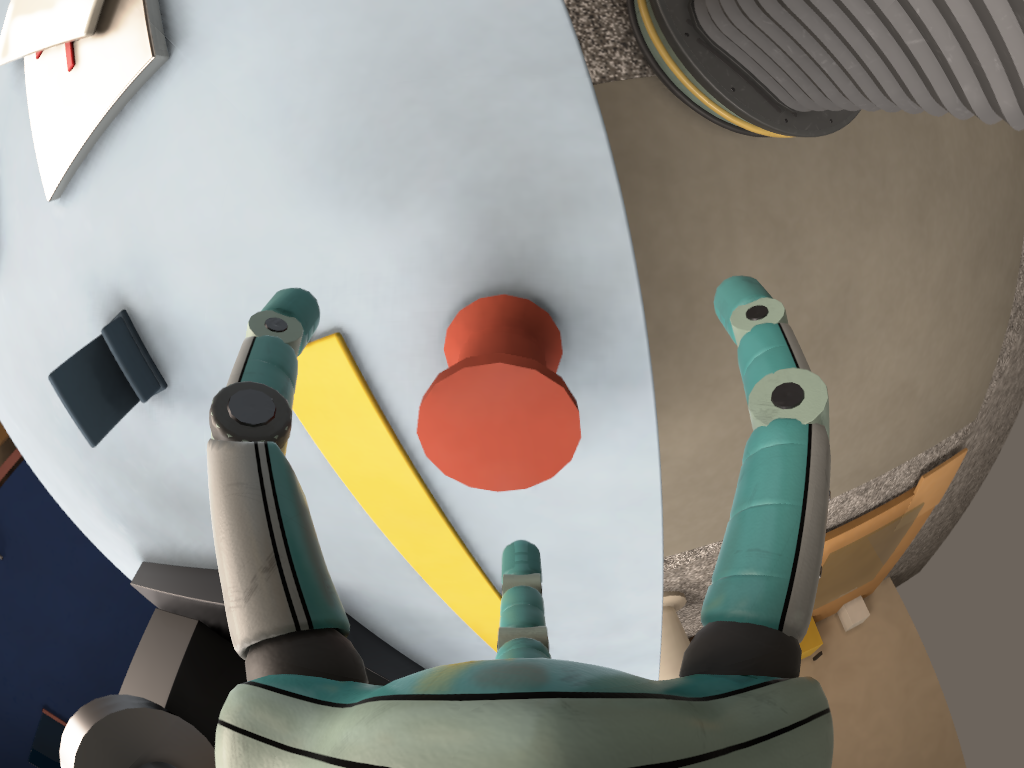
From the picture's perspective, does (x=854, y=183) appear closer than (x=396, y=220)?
No

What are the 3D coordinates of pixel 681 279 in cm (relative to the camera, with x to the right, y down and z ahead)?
(43.8, -27.0, 93.0)

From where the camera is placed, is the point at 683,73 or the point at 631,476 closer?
the point at 631,476

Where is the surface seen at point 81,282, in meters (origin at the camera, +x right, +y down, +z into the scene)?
(-0.291, -0.069, 0.144)

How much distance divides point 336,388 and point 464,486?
0.092 meters

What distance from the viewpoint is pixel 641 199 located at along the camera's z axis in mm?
827

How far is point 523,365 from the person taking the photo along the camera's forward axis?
0.110 m

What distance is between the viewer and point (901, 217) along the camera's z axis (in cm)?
75.1

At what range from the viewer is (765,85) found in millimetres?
446

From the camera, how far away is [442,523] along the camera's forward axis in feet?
0.770

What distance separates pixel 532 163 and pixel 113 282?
254 millimetres

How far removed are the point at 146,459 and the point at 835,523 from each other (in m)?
2.622

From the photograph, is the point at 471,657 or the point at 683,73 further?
the point at 683,73

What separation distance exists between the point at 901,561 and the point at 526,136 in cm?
457.8

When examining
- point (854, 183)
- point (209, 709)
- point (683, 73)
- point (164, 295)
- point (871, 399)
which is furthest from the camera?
point (871, 399)

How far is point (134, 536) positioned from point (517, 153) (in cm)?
59.2

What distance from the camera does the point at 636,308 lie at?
16.4 cm

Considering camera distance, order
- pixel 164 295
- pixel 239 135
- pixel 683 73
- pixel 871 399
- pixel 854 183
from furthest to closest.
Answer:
pixel 871 399 → pixel 854 183 → pixel 683 73 → pixel 164 295 → pixel 239 135

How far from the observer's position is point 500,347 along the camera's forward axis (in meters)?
0.134

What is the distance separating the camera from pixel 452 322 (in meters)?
0.163

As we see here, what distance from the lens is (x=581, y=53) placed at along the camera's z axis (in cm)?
10.8

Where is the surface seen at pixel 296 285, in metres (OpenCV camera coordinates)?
(-0.098, -0.045, 0.157)

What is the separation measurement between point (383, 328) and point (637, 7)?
85.6 centimetres
